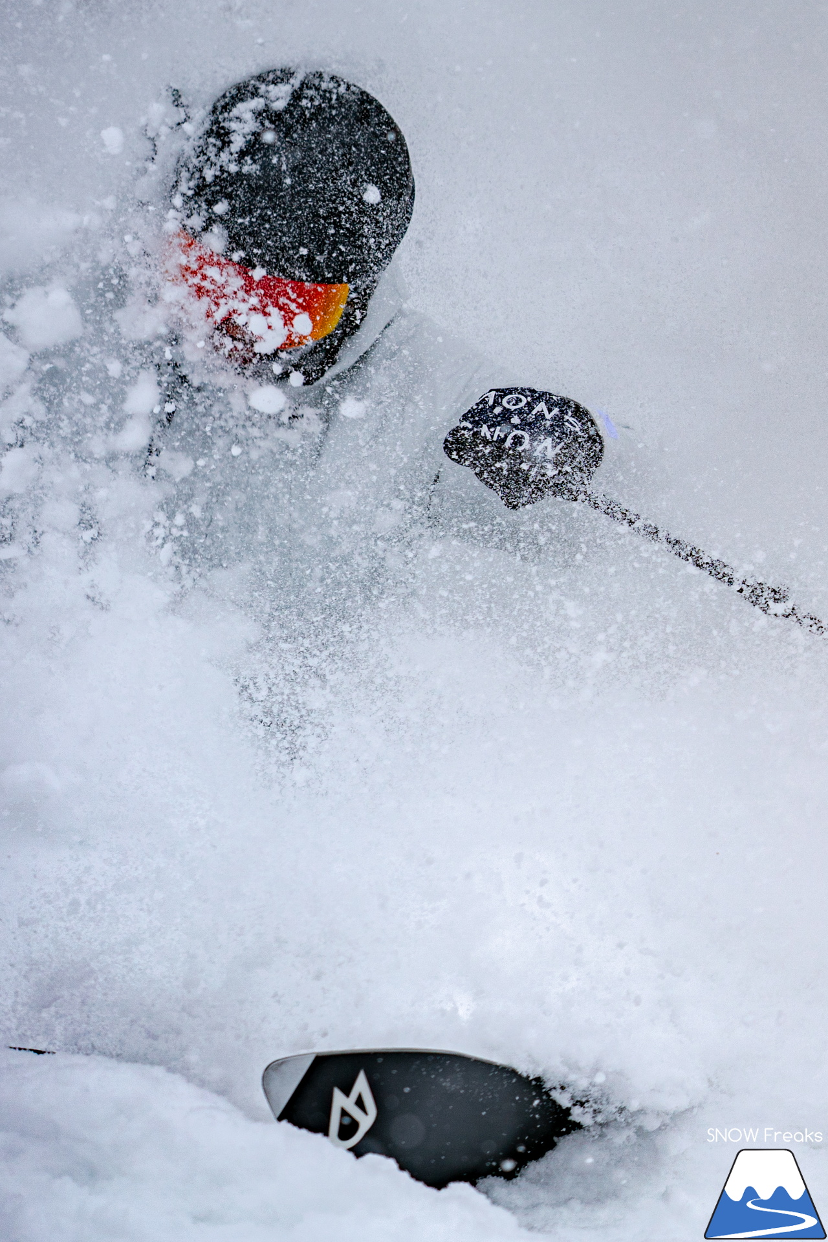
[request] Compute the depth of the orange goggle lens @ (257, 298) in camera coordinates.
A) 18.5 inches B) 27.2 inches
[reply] B) 27.2 inches
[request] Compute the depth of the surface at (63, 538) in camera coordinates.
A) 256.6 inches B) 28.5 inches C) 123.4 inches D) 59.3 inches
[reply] B) 28.5 inches
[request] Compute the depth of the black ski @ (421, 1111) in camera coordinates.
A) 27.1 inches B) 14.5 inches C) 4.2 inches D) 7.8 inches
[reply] A) 27.1 inches
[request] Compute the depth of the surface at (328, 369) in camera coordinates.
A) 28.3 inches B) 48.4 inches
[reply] A) 28.3 inches
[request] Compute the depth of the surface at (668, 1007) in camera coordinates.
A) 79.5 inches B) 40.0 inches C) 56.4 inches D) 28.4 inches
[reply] D) 28.4 inches
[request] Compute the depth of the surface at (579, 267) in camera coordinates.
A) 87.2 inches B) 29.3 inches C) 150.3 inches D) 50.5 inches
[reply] B) 29.3 inches
